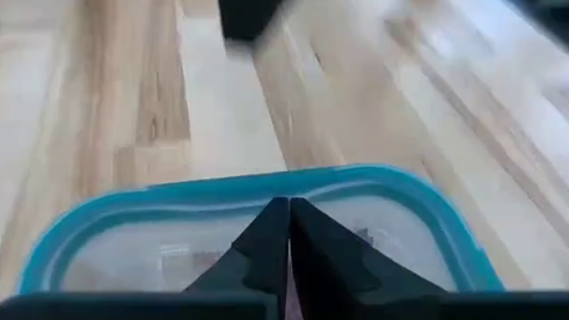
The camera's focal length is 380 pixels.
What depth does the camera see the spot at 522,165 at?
approx. 19.4cm

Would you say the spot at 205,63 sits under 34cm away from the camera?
yes

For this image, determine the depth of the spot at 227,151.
approx. 18.7cm

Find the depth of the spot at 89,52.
approx. 21.9cm

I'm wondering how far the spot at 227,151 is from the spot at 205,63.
approx. 6.6cm

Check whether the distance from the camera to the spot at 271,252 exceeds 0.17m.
no

